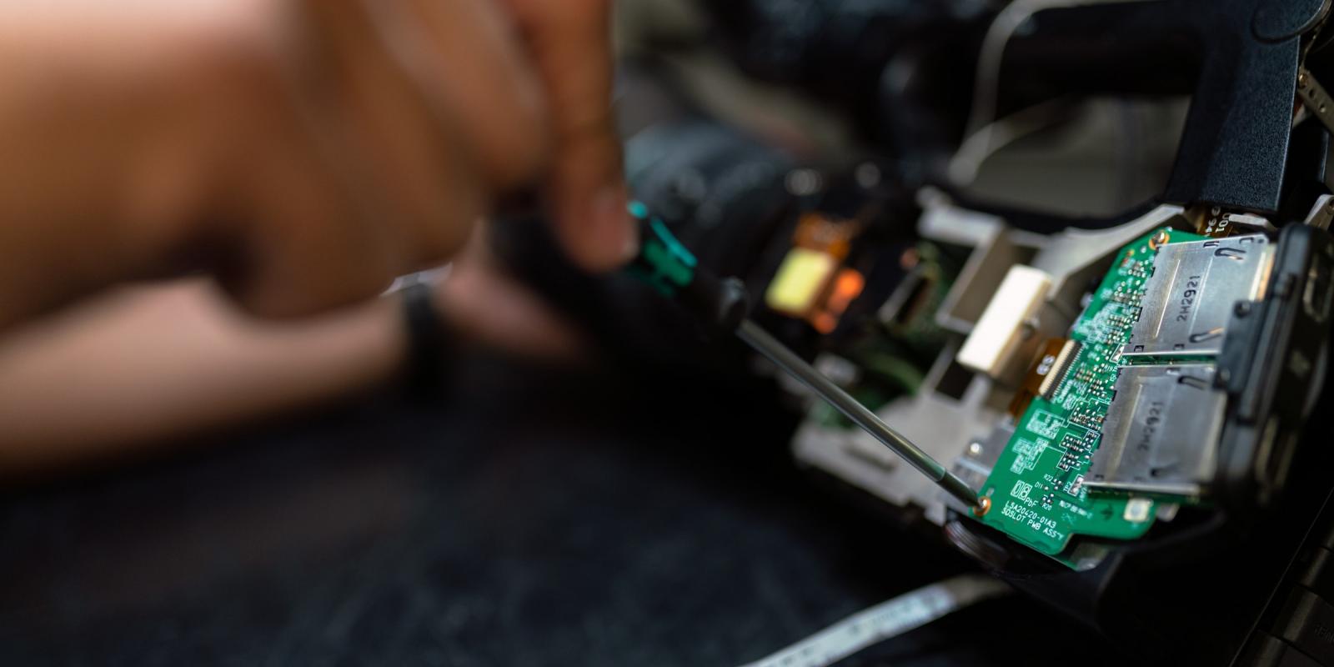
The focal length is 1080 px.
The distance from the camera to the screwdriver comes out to 23.4 centimetres.
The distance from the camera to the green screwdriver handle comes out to 24.2 centimetres.
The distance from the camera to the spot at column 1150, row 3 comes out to 24.4 centimetres.
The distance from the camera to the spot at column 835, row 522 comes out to 28.8 centimetres.
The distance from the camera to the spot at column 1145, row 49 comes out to 24.6 centimetres.
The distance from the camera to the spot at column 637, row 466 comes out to 32.4 centimetres.
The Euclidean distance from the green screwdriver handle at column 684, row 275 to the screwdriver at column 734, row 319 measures 1.7 centimetres.
